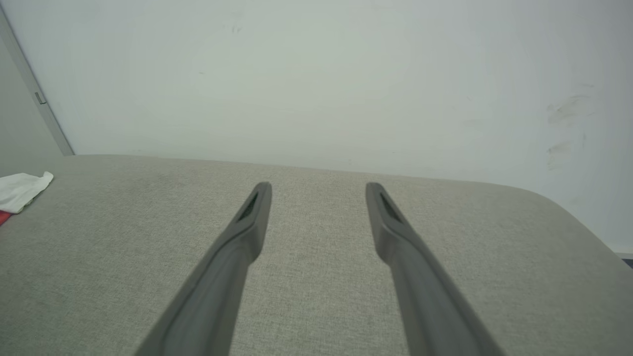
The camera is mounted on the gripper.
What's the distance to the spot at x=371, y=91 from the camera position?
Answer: About 0.541 metres from the camera.
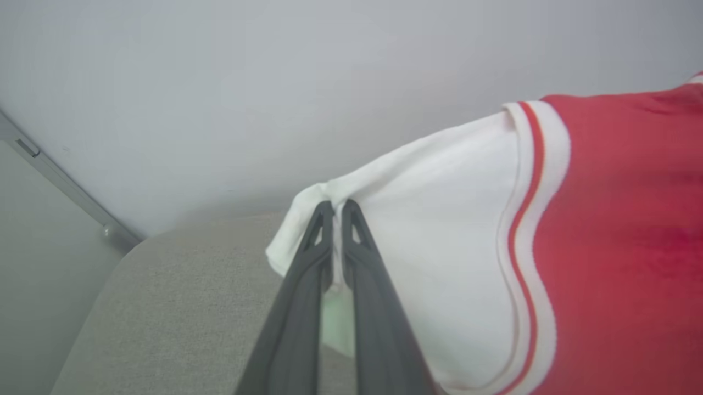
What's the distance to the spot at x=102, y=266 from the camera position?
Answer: About 0.516 metres from the camera.
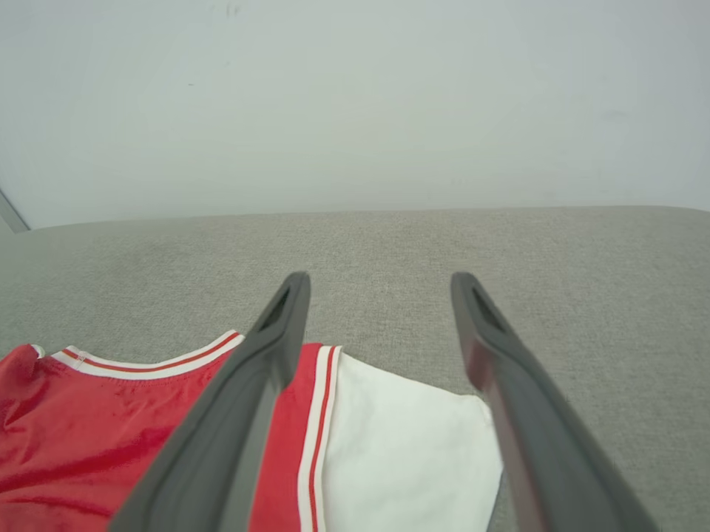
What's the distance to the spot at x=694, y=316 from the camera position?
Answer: About 0.264 metres from the camera.
